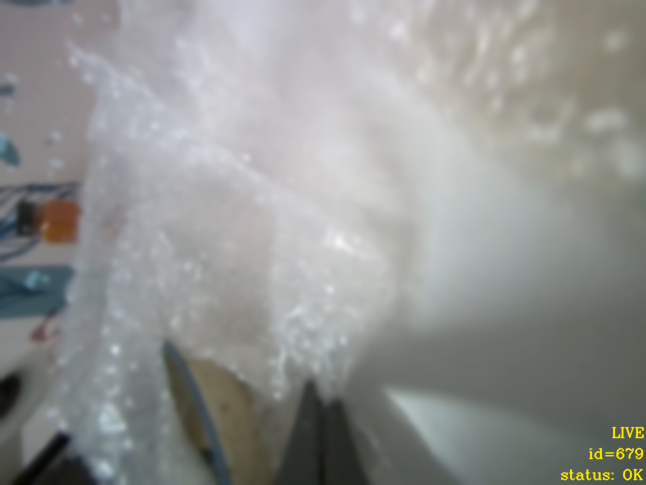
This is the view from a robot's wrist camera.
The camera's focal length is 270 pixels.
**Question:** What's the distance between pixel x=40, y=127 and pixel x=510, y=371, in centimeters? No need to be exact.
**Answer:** 59

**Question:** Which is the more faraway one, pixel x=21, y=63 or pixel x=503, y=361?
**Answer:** pixel x=21, y=63

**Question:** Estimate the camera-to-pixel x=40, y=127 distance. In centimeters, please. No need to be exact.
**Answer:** 39

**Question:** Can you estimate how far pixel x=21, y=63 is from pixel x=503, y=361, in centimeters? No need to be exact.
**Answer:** 60

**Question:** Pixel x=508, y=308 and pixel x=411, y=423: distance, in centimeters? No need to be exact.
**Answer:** 4

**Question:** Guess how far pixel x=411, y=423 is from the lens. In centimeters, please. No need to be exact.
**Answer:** 8

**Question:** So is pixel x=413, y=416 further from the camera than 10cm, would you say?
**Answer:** no

